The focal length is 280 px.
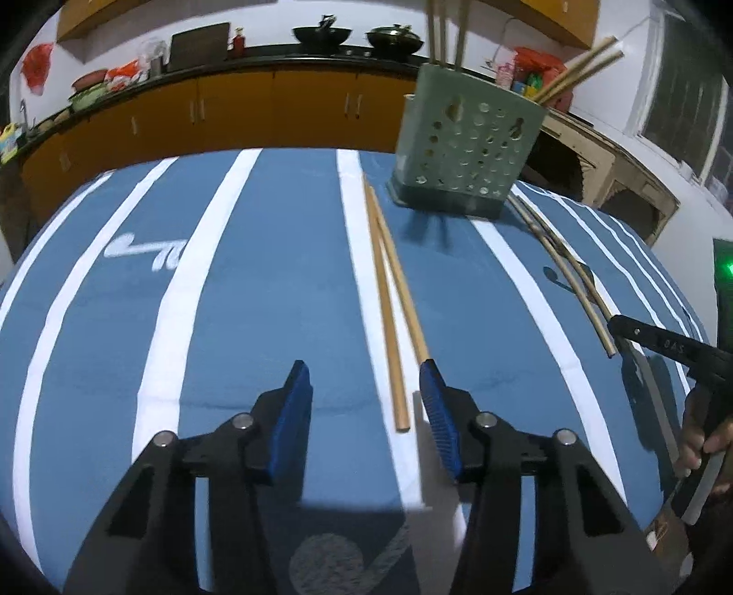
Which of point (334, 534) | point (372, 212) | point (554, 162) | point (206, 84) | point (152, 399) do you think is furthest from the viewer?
point (554, 162)

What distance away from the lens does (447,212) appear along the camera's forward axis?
0.272m

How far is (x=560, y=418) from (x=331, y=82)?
4.555 feet

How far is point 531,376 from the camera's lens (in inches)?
6.03

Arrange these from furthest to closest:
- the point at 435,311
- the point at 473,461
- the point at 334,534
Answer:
1. the point at 435,311
2. the point at 334,534
3. the point at 473,461

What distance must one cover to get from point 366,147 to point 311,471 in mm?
1449

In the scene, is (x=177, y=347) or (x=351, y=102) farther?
(x=351, y=102)

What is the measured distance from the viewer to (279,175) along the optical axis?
27.8cm

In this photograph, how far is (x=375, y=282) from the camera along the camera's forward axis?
7.39 inches

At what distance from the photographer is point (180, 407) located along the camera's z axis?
11.1 cm

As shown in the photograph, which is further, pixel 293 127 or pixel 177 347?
pixel 293 127

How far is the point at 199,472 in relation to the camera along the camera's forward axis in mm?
59

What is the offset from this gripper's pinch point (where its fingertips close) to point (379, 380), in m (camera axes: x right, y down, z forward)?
(0.007, 0.008, 0.010)

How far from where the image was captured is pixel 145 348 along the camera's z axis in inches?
4.97

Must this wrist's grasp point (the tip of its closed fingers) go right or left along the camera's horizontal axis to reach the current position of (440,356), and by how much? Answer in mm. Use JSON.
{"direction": "right", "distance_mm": 43}

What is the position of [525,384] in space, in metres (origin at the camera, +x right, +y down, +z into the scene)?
(0.099, 0.054, 0.149)

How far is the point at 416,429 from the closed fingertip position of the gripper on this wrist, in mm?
39

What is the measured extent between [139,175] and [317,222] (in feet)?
0.963

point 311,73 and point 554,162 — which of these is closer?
point 311,73

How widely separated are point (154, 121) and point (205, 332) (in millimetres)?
1529

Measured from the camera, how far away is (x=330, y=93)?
3.391 ft

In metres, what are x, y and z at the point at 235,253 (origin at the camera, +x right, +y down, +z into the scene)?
(-0.095, -0.033, 0.189)

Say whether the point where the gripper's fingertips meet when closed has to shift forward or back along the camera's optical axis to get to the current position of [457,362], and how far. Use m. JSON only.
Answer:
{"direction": "forward", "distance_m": 0.024}

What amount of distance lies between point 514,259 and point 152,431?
301 millimetres

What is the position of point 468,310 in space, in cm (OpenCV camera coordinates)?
(7.0, 0.8, 18.3)

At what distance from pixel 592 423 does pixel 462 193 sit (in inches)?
9.43

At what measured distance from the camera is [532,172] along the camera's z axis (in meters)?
1.097
